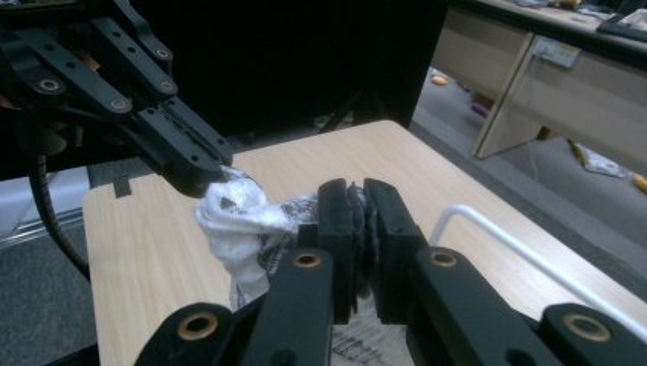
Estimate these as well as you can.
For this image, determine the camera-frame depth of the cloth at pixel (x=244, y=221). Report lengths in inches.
4.5in

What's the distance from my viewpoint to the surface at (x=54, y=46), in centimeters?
13.4cm

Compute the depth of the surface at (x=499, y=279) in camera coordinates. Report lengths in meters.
0.436m

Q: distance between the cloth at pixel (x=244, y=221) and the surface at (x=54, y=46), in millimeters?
109mm

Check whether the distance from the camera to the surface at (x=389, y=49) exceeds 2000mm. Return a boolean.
false

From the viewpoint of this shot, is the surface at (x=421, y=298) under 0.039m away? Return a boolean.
false

